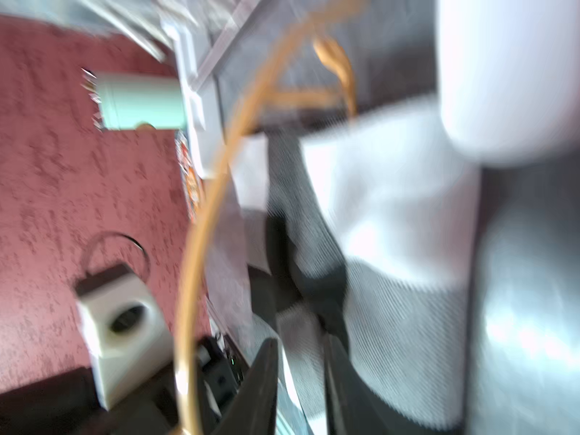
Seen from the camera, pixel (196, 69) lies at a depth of 34 cm.
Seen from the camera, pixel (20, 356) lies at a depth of 59 cm.
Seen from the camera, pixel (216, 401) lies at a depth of 20 cm.
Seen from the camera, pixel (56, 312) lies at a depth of 62 cm.
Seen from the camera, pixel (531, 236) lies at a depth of 9 cm.
